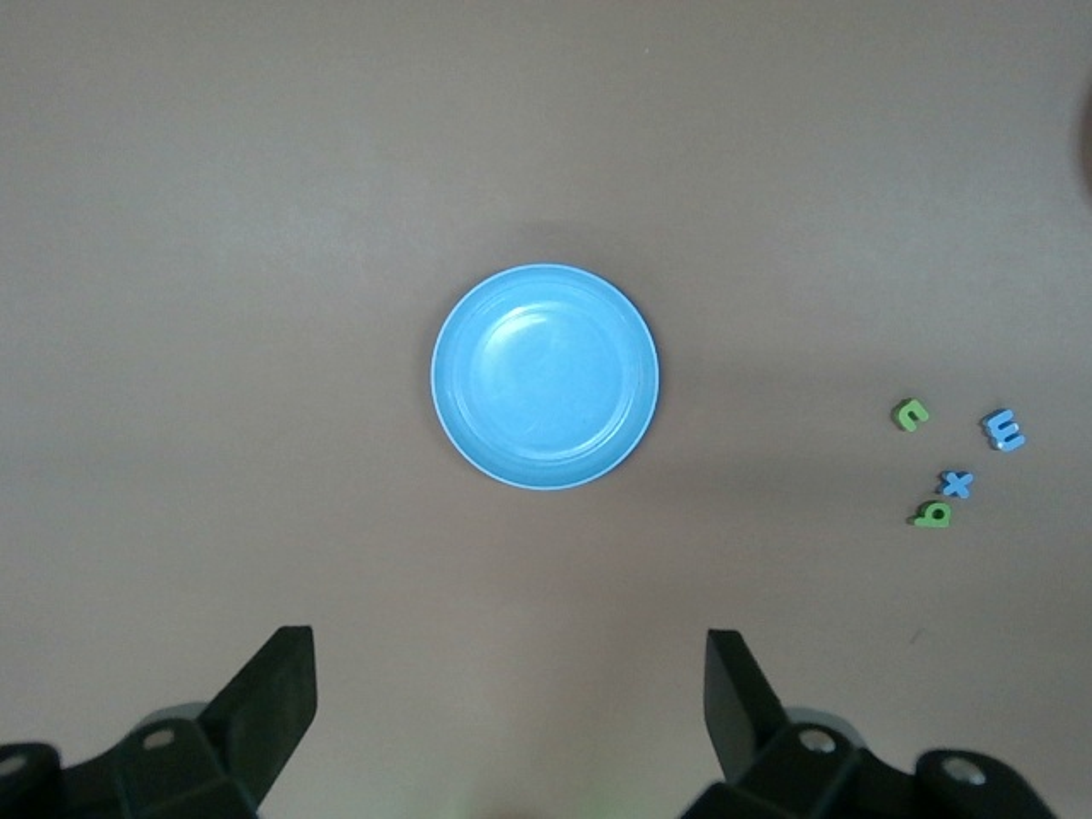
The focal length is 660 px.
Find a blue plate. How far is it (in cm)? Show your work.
Position in the image: (543, 376)
Opposite edges: (430, 377), (659, 377)
Size in pixels = 659 − 430 = 229 px
True size ≈ 20.1 cm
Distance = focal length × true size ÷ size in pixels = 660 × 20.1 ÷ 229 = 57.9 cm
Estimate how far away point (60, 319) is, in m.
0.603
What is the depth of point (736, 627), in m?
0.646
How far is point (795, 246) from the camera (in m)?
0.580
